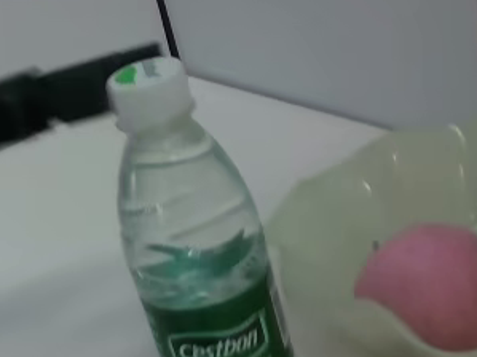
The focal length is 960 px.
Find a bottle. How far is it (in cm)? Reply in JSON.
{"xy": [193, 246], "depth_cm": 39.3}
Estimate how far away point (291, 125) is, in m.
0.759
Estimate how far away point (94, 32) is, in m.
0.904
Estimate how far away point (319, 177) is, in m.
0.533
